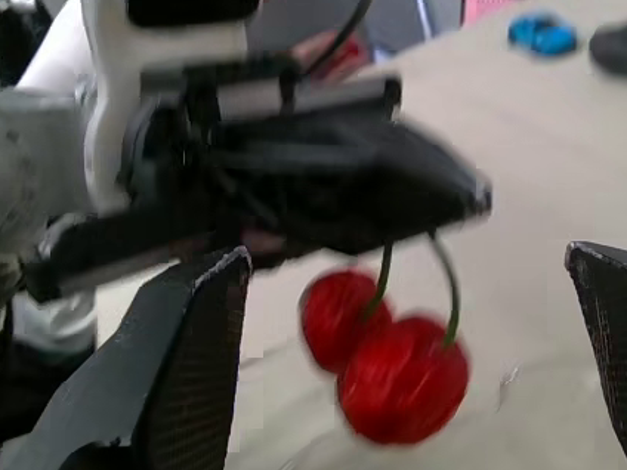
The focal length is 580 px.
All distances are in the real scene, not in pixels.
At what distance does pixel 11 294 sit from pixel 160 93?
173 mm

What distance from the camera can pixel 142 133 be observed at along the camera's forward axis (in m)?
0.154

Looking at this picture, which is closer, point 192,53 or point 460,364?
point 460,364

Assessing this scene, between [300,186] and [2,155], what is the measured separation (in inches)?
5.81

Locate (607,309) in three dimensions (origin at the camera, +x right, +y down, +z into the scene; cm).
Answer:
(4.6, 1.2, 8.9)

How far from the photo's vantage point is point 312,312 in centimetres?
14.0

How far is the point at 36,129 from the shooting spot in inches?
8.72

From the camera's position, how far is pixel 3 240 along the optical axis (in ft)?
0.800

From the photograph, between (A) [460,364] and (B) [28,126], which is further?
(B) [28,126]

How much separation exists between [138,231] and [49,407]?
0.081 m

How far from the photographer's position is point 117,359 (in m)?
0.068

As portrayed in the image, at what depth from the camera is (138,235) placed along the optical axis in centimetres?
14.2

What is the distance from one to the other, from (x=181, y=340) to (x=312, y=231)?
61mm

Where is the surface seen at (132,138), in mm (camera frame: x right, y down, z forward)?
(-50, -27, 163)

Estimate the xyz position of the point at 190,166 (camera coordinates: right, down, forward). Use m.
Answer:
(-0.031, -0.018, 0.149)

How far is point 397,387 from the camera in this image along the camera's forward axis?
0.115 meters

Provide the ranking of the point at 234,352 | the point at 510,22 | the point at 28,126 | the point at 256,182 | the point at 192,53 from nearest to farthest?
the point at 234,352 → the point at 256,182 → the point at 192,53 → the point at 28,126 → the point at 510,22

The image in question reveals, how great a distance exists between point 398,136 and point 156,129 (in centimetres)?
6.9

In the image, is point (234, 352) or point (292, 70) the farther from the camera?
point (292, 70)

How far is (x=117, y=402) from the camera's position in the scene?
0.063m

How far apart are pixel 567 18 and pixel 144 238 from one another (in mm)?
634

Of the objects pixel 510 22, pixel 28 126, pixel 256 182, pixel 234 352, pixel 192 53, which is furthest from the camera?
pixel 510 22

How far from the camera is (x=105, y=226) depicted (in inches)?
5.53
